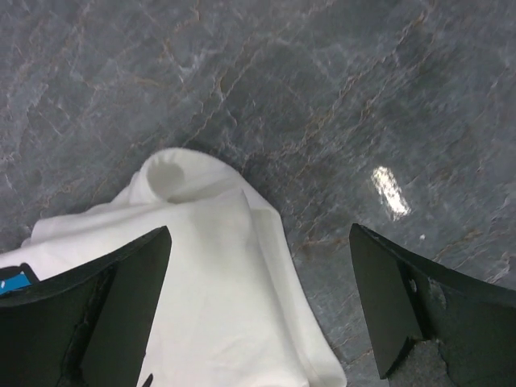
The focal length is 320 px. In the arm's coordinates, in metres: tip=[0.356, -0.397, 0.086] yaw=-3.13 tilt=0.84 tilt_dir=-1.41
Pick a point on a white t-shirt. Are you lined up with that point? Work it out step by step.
White t-shirt: at (235, 324)
Going straight down, the gripper lands at: (277, 216)
Error right in the image ≈ -0.019 m
Error up in the image ≈ -0.057 m
Image right, in the arm's axes = (cos(yaw), sin(yaw)) = (cos(-3.13), sin(-3.13)) = (-1.000, -0.012)
Image up, in the arm's axes = (-sin(yaw), cos(yaw)) = (0.012, -1.000)
Move = error right × image right + error up × image up = -0.019 × (-1.000, -0.012) + (-0.057) × (0.012, -1.000) = (0.018, 0.057) m
New position = tip + move = (0.356, -0.397) + (0.018, 0.057) = (0.374, -0.340) m
Length of the move = √(0.018² + 0.057²) = 0.060 m
Lined up (within 0.02 m)? 0.060 ≥ 0.02, so no
